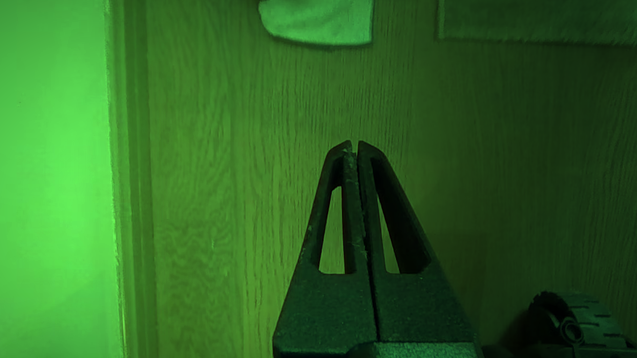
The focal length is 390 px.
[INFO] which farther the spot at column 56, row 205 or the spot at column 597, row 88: spot at column 597, row 88
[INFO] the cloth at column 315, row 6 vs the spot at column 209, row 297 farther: spot at column 209, row 297
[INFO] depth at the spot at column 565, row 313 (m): 0.498
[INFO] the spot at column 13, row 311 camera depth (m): 0.350
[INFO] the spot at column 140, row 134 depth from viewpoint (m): 0.531
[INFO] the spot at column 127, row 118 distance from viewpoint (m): 0.496
